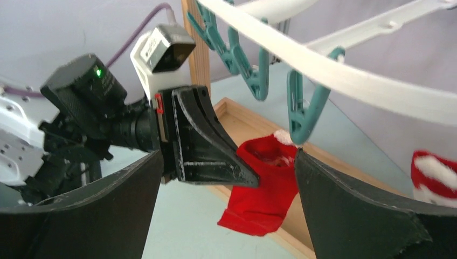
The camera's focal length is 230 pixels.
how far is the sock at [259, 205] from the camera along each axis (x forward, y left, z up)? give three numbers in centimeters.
(24.2, -3.0, -7.9)
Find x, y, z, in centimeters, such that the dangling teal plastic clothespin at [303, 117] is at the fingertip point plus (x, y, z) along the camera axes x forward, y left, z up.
(1.5, -5.3, 2.6)
